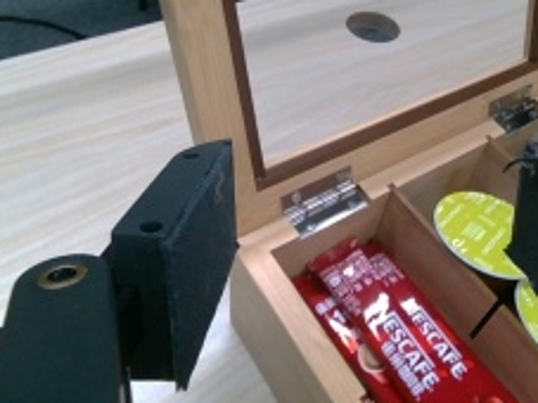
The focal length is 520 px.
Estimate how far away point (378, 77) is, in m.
0.24
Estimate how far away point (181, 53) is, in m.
0.17
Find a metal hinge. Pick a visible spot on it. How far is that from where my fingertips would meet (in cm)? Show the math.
Where the fingertips would meet: at (378, 188), depth ≈ 11.4 cm
Metal hinge: at (328, 200), depth ≈ 23.3 cm
Forward = object depth - fingertip depth = 23.3 - 11.4 = 11.9 cm
Right of the fingertips ≈ -1.2 cm
Down from the fingertips ≈ 1.3 cm
Total distance = sqrt(forward^2 + right^2 + down^2) = sqrt(11.9^2 + (-1.2)^2 + 1.3^2) = 12.0 cm
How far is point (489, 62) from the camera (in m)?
0.29
